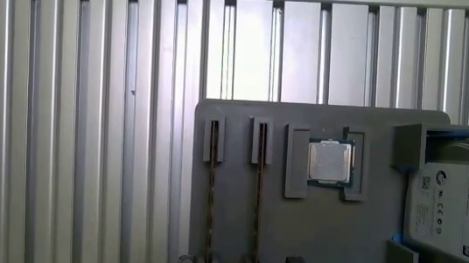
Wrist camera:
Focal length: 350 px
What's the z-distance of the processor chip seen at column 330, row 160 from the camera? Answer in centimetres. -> Roughly 26.7cm.
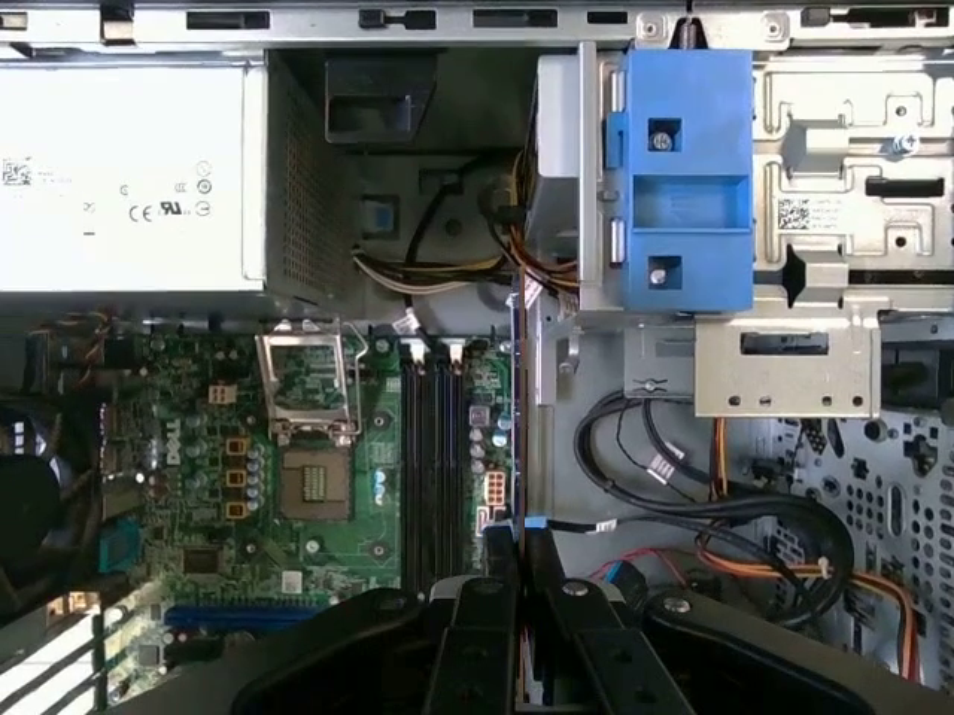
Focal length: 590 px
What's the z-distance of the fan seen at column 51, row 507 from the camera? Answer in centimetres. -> Roughly 26.3cm.
